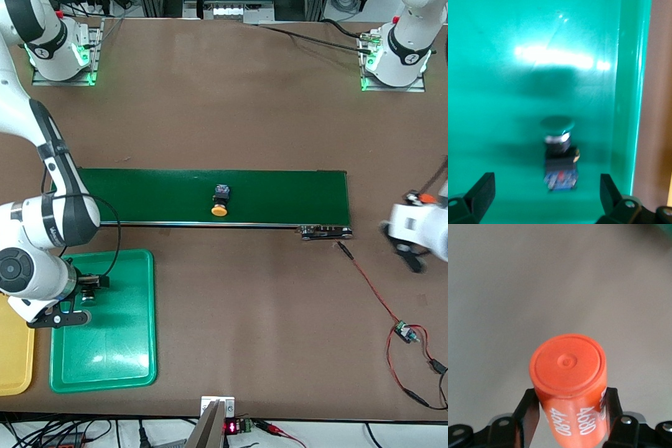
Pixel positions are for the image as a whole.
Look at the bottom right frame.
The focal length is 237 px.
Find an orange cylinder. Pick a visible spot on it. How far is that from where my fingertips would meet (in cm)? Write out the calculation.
Where the fingertips would meet: pixel (571, 400), depth ≈ 16.4 cm
Orange cylinder: pixel (570, 397), depth ≈ 13.0 cm
Forward = object depth - fingertip depth = 13.0 - 16.4 = -3.4 cm
Right of the fingertips ≈ 0.1 cm
Down from the fingertips ≈ -1.5 cm
Straight-line distance = √(forward² + right² + down²) = √((-3.4)² + 0.1² + (-1.5)²) = 3.7 cm
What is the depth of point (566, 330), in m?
0.329
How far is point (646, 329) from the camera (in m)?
0.363
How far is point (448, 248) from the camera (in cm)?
23.6
